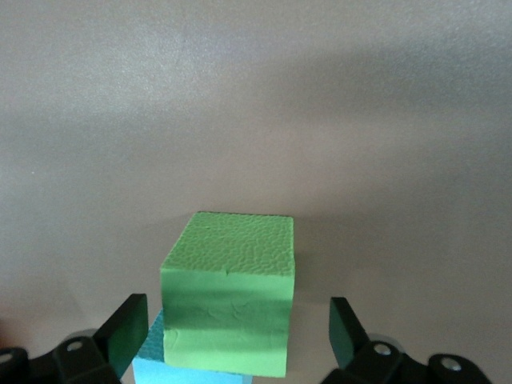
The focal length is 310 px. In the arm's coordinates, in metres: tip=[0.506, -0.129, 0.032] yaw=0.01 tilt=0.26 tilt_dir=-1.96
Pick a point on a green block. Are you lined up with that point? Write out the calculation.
Green block: at (228, 300)
Going straight down, the gripper lands at: (239, 312)
Error right in the image ≈ -0.001 m
Error up in the image ≈ 0.024 m
Image right, in the arm's axes = (cos(yaw), sin(yaw)) = (cos(0.01), sin(0.01)) = (1.000, 0.010)
Image up, in the arm's axes = (-sin(yaw), cos(yaw)) = (-0.010, 1.000)
Move = error right * image right + error up * image up = -0.001 * (1.000, 0.010) + 0.024 * (-0.010, 1.000) = (-0.001, 0.024) m
New position = tip + move = (0.506, -0.129) + (-0.001, 0.024) = (0.505, -0.105) m
Distance to move = sqrt((-0.001)^2 + 0.024^2) = 0.024 m
Lined up (within 0.02 m)? 0.024 >= 0.02, so no
